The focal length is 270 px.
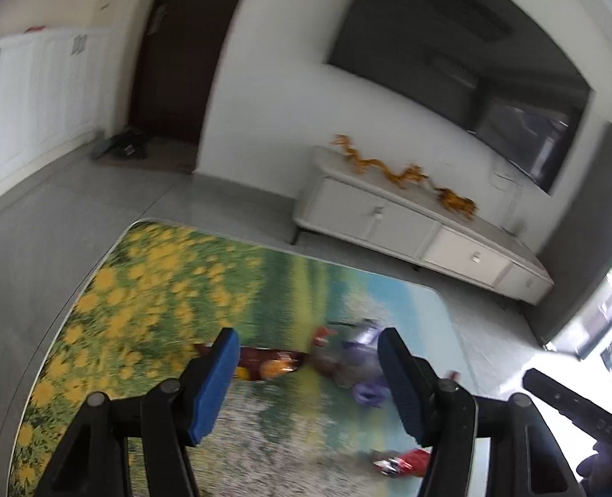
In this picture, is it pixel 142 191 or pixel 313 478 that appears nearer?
pixel 313 478

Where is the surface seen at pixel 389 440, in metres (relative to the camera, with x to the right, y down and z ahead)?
(0.094, 0.216, 0.242)

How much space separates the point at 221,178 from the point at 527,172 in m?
1.804

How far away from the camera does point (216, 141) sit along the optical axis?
1.308 metres

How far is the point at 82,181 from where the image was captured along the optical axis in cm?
116.3

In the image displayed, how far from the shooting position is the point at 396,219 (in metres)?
1.175

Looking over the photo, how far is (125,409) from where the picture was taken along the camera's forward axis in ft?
0.194

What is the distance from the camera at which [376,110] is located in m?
1.151

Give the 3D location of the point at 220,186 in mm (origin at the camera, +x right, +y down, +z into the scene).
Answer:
(-473, -348, 1438)

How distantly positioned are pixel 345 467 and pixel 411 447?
9.0 centimetres

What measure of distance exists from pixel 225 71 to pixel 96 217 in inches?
36.73

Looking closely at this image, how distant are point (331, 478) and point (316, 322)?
0.203m

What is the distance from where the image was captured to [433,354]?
368 mm

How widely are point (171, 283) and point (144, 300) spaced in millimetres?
46

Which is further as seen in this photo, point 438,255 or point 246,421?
point 438,255

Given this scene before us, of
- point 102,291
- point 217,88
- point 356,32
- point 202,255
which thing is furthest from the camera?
point 217,88

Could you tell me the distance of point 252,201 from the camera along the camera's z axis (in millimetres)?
1472

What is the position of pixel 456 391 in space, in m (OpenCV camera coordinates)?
(0.048, 0.045, 0.068)

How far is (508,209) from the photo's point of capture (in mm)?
1402

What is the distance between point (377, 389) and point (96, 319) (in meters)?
0.334

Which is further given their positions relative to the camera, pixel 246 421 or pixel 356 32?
pixel 356 32

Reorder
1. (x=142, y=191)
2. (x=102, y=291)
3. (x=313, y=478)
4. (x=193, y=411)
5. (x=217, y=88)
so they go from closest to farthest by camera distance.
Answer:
(x=193, y=411) → (x=313, y=478) → (x=102, y=291) → (x=217, y=88) → (x=142, y=191)

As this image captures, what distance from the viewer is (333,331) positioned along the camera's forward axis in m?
0.351
